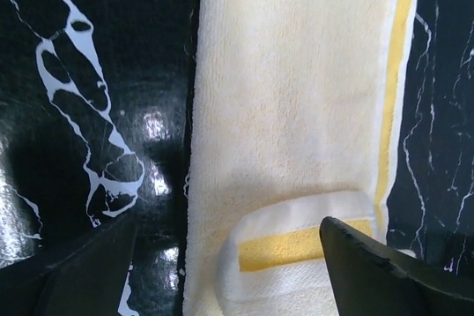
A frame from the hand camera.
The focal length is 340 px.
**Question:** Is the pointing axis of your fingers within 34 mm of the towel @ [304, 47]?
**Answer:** no

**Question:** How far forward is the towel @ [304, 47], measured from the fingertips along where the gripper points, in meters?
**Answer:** 0.084

